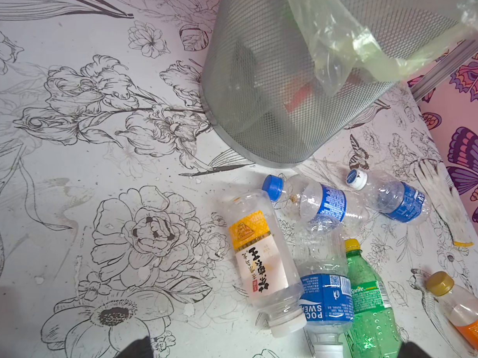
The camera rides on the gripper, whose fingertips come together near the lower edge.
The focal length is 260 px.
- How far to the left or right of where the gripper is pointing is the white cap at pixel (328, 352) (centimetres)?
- right by 5.6 centimetres
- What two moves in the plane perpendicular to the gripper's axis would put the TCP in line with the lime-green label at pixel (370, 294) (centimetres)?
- right by 11.6 centimetres, then down by 14.6 centimetres
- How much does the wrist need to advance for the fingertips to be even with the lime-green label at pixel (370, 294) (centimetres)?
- approximately 18.0 centimetres
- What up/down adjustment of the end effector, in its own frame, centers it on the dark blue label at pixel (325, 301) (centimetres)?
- down by 12.6 centimetres
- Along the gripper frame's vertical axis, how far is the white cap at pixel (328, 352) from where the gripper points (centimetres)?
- down by 16.6 centimetres
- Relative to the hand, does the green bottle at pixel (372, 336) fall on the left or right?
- right
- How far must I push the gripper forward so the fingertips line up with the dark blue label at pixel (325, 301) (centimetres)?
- approximately 15.0 centimetres
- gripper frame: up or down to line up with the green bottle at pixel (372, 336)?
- down
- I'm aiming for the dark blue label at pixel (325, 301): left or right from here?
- right
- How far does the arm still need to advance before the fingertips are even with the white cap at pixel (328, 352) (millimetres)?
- approximately 120 millimetres
